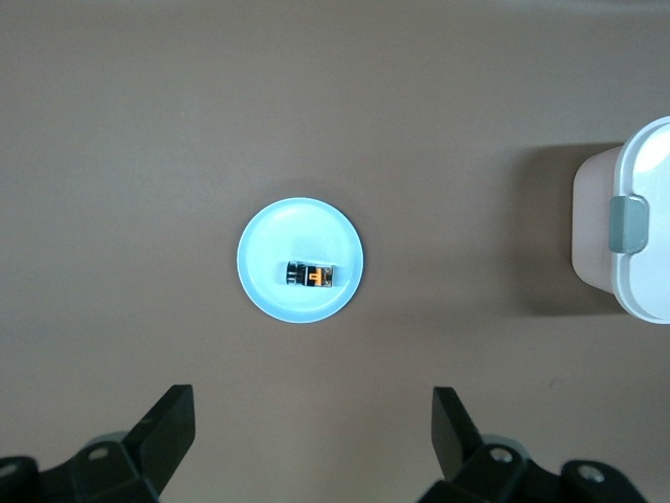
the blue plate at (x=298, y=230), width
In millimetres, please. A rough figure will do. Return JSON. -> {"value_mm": 184}
